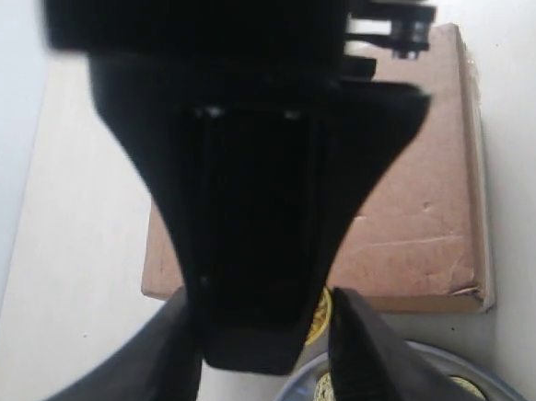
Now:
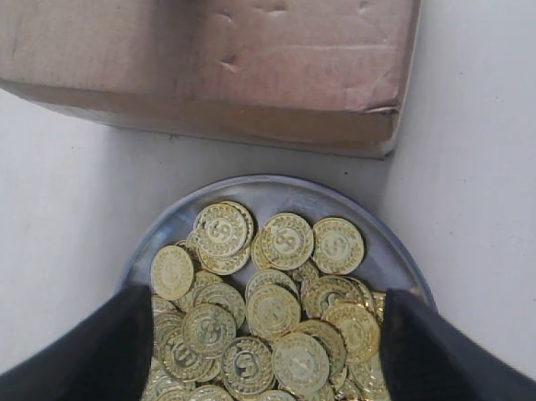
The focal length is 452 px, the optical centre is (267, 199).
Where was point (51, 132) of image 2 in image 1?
hidden
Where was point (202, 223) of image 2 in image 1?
[322, 392]
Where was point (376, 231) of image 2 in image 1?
[496, 388]
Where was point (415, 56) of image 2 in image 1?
[494, 212]
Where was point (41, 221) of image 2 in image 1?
hidden
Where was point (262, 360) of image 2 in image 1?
out of view
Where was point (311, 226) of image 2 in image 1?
hidden
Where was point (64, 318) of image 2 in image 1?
out of view
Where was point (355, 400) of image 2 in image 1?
out of view
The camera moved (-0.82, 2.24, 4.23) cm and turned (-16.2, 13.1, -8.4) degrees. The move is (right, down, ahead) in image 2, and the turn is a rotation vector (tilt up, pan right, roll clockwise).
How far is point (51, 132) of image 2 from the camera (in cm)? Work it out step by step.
Same point in image 1: hidden, so can't triangulate
Depth by eye ≈ 34.2 cm
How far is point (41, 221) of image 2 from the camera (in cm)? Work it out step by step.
Same point in image 1: hidden, so can't triangulate
Depth by eye ≈ 33.8 cm
